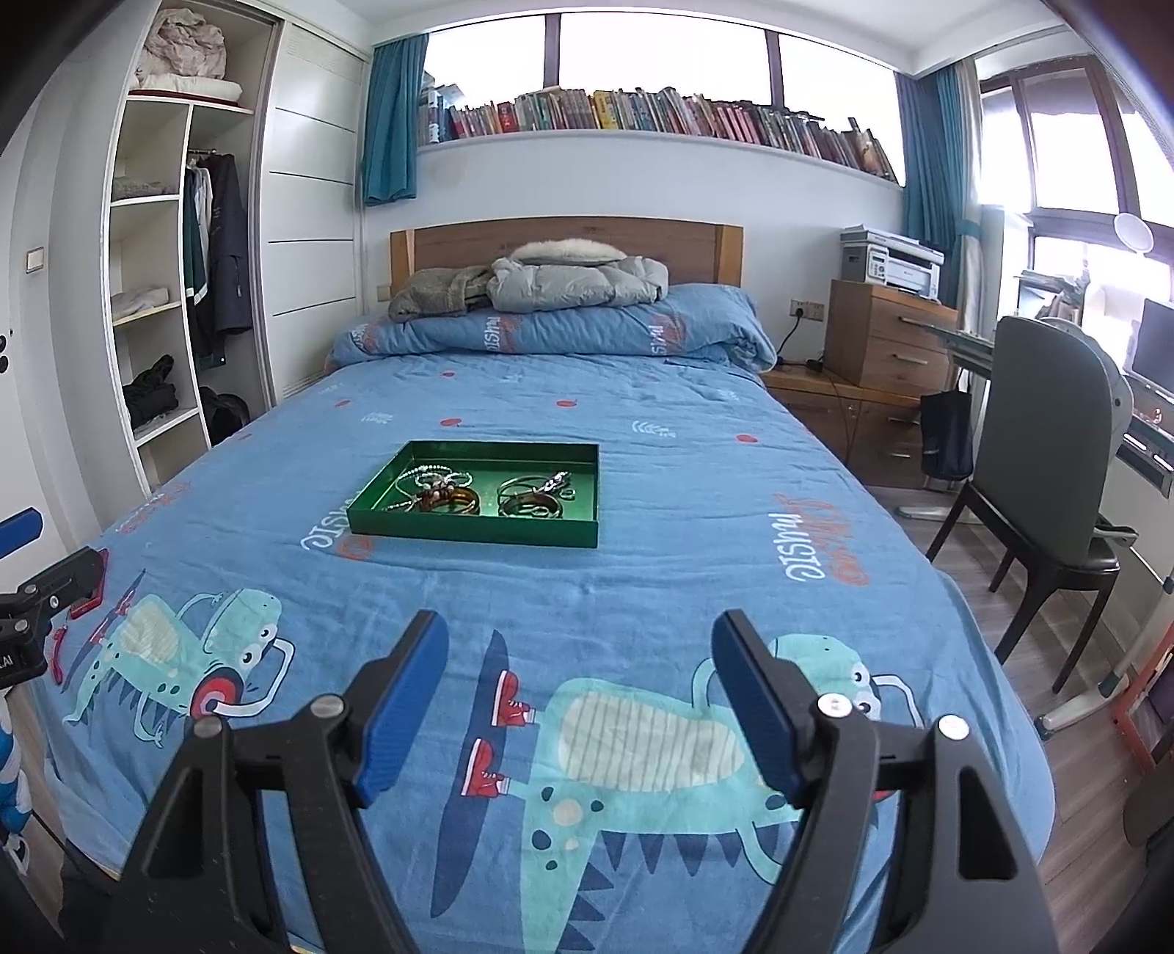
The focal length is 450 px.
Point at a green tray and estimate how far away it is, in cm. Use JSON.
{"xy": [491, 461], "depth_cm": 67.4}
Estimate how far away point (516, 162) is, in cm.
156.8
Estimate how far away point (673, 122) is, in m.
1.418
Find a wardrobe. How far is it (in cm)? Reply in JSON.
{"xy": [291, 213], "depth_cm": 125.3}
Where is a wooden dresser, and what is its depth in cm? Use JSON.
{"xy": [874, 349], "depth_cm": 142.6}
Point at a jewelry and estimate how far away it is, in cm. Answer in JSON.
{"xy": [515, 505], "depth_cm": 56.2}
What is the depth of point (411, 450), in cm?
67.0
